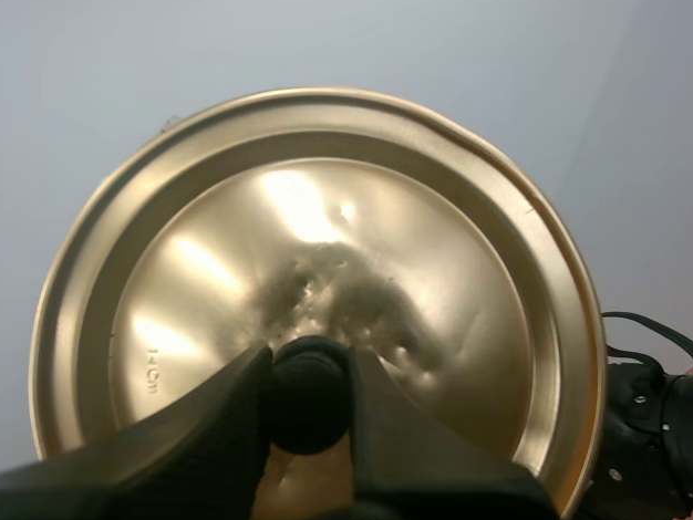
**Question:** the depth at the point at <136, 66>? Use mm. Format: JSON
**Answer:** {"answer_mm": 378}

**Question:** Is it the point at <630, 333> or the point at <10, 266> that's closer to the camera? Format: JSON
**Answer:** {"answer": "point at <10, 266>"}

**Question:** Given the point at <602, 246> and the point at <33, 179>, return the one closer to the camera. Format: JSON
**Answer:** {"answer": "point at <33, 179>"}

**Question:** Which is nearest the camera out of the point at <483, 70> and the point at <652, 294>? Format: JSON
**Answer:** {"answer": "point at <483, 70>"}

